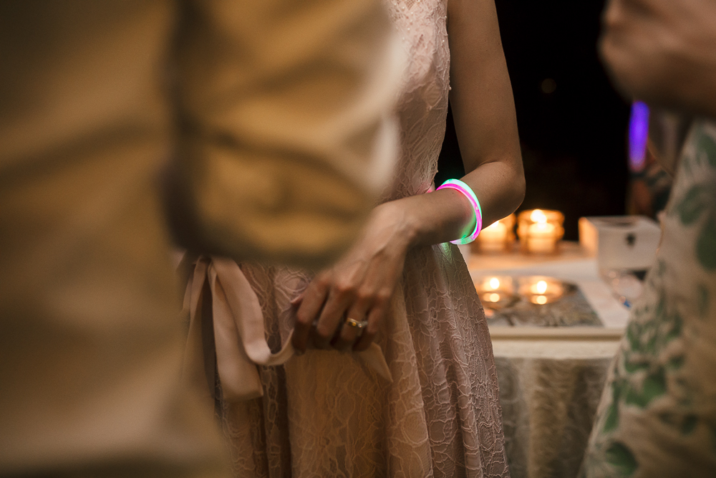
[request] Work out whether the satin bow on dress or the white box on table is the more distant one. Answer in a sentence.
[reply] My answer is the white box on table.
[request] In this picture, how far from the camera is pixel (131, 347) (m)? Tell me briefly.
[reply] Roughly 0.38m from the viewpoint.
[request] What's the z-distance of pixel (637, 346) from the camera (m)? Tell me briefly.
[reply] Looks like 0.46m.
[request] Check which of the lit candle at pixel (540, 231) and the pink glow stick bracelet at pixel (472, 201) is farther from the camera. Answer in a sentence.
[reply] The lit candle sits farther back.
